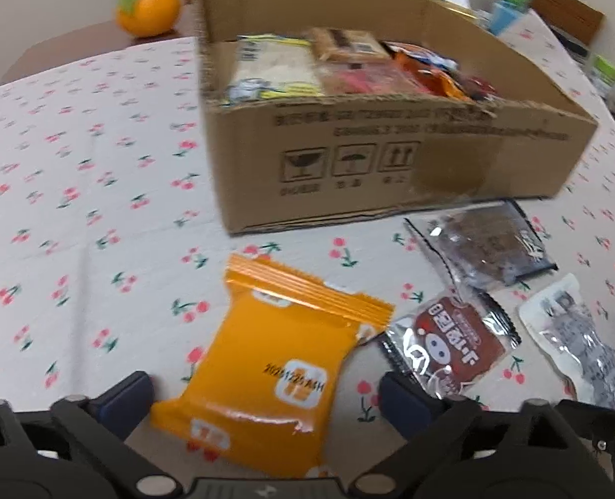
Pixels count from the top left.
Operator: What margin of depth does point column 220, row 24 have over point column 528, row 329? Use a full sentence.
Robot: From the viewpoint, point column 220, row 24 is farther than point column 528, row 329 by approximately 13.1 cm.
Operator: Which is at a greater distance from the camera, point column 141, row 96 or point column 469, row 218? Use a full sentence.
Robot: Between point column 141, row 96 and point column 469, row 218, the more distant from the lens is point column 141, row 96.
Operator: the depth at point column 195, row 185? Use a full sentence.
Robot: The distance between the lens and point column 195, row 185 is 21.4 cm.
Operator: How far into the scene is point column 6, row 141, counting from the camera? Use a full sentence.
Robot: Point column 6, row 141 sits 24.4 cm from the camera.
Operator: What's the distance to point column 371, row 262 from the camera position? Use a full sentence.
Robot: Point column 371, row 262 has a depth from the camera of 19.1 cm.
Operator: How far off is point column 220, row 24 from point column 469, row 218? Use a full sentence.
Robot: From point column 469, row 218 to point column 220, row 24 it is 28.2 cm.
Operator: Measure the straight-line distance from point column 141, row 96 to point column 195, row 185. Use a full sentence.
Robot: The distance from point column 141, row 96 to point column 195, row 185 is 13.6 cm.
